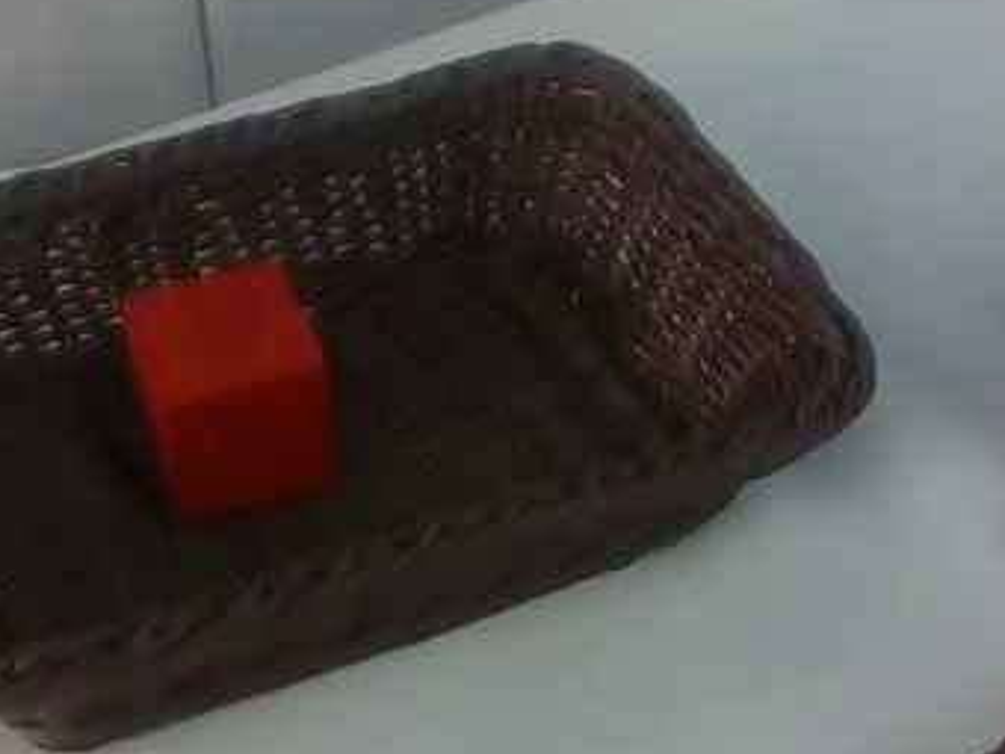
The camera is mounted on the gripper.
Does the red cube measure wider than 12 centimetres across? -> no
